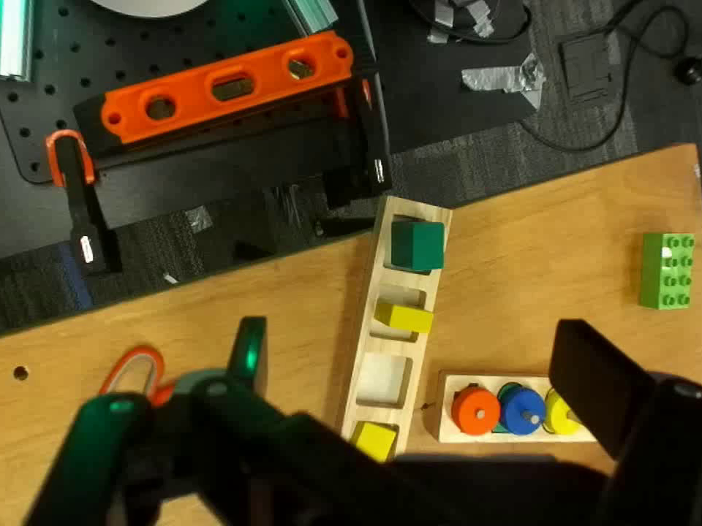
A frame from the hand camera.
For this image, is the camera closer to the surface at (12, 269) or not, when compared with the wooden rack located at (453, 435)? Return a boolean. False
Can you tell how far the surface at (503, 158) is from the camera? Close to 53.2 inches.
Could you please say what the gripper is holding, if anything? Nothing that can be seen.
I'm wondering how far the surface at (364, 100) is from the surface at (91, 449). Best guess: 15.6 inches.
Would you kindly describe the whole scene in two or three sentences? A light wooden table runs across the view, holding a long wooden tray with coloured blocks, a small wooden base with coloured rings and a green toy brick. Behind it are a black surface with holes, an orange and black bar-shaped object, grey carpet, cables and pieces of silver tape. Dark gripper parts reach in from the bottom of the picture.
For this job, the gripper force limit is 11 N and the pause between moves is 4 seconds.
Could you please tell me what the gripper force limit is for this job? The gripper force limit is 11 N.
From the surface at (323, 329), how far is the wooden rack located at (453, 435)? Somewhere around 5.3 inches.
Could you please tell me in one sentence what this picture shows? It shows a wrist camera's view of a wooden table with colourful toys on it, next to a dark surface with equipment and cables.
